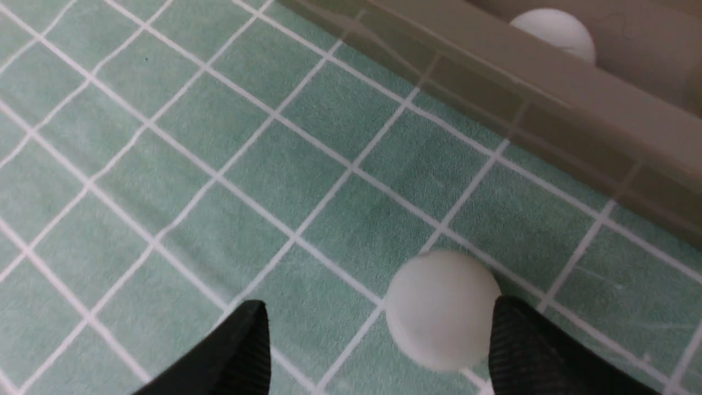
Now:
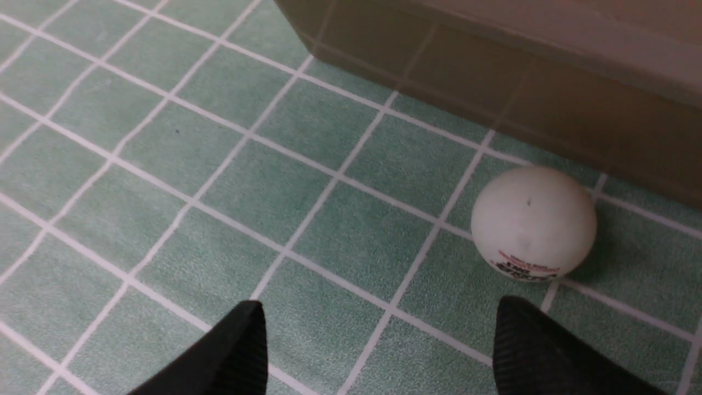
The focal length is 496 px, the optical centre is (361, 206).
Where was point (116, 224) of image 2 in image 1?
[85, 137]
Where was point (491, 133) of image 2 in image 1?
[417, 90]
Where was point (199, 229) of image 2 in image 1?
[150, 148]
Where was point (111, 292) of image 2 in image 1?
[74, 193]
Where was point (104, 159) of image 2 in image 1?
[84, 78]
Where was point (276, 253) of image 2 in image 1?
[209, 177]
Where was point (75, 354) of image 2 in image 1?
[41, 240]
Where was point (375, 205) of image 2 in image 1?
[301, 145]
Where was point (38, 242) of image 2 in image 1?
[23, 144]
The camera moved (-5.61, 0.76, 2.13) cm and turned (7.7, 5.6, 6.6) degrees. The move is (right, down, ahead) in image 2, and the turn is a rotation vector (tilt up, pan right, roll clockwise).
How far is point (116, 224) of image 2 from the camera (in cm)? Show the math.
In image 1: (85, 137)
Lens distortion: small
Corrected for the turn = (85, 137) rotated by (-7.7, -5.6, -6.6) degrees = (17, 239)
Parallax in x = 17 - 116 = -99 px
Pixels from centre = 17 - 361 = -344 px
Depth = (focal length * move right - pixels from centre * move ahead) / parallax = (496 * (-5.61) - (-344) * 2.13) / (-99) = (-2782.56 - (-732.72)) / (-99) = -2049.84 / (-99) = 20.7 cm
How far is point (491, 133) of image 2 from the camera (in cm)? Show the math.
In image 1: (417, 90)
Lens distortion: small
Corrected for the turn = (417, 90) rotated by (-7.7, -5.6, -6.6) degrees = (358, 156)
Parallax in x = 358 - 491 = -133 px
Pixels from centre = 358 - 361 = -3 px
Depth = (focal length * move right - pixels from centre * move ahead) / parallax = (496 * (-5.61) - (-3) * 2.13) / (-133) = (-2782.56 - (-6.39)) / (-133) = -2776.17 / (-133) = 20.9 cm
